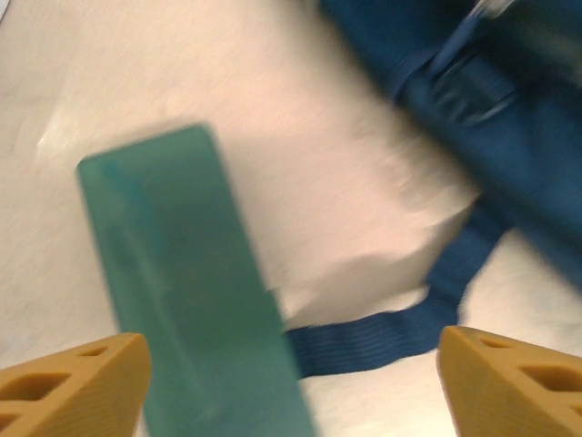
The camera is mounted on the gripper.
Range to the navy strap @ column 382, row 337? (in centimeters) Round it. 17 cm.
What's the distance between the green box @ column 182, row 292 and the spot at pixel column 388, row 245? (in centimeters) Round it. 11 cm.
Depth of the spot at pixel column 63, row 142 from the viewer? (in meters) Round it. 0.20 m.
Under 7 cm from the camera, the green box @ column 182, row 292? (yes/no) No.
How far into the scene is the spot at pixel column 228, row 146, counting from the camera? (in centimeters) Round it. 20 cm.
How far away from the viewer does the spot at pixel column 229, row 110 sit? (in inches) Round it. 8 in.
